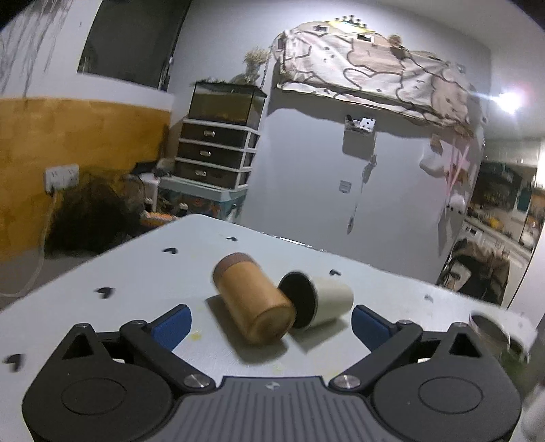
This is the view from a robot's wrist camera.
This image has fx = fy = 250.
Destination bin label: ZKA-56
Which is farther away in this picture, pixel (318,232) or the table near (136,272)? Pixel (318,232)
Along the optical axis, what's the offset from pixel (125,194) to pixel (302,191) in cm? Approximately 21.1 cm
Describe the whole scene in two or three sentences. A white tabletop holds an orange cylinder and a grey and black rounded object, with the black parts of a gripper in the foreground. Behind it are a stack of drawers and a pale wall with a world map design. Green plants are visible in the background, and a bright light shines at the upper right.
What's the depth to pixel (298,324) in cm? Approximately 33.9 cm
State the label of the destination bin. The destination bin label is ZKA-56.
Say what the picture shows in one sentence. An orange cylindrical object and a grey and black rounded object lie next to each other on a white tabletop, with black gripper parts at the bottom of the view.
